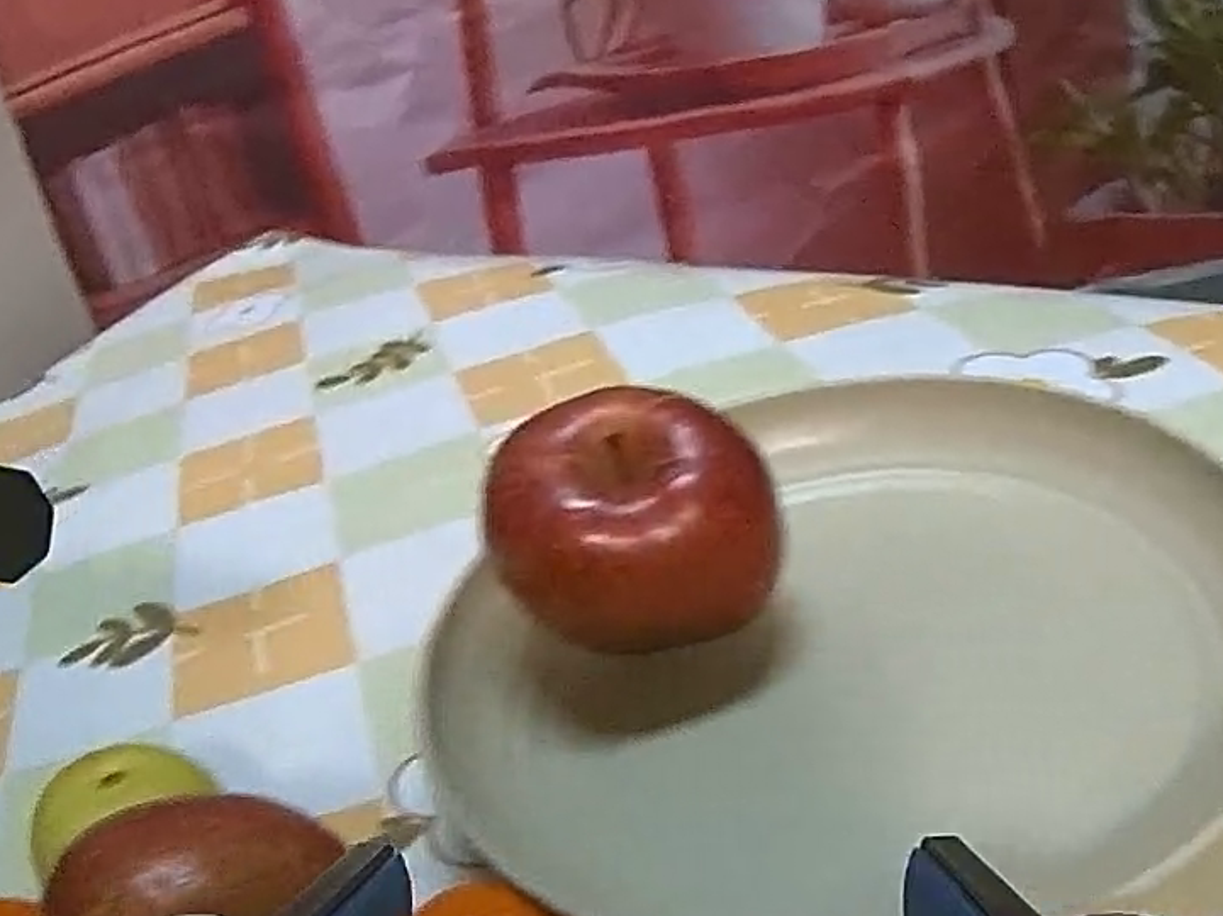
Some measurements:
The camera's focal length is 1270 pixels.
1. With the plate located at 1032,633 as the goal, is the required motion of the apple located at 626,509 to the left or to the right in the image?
right
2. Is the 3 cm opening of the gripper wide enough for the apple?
nope
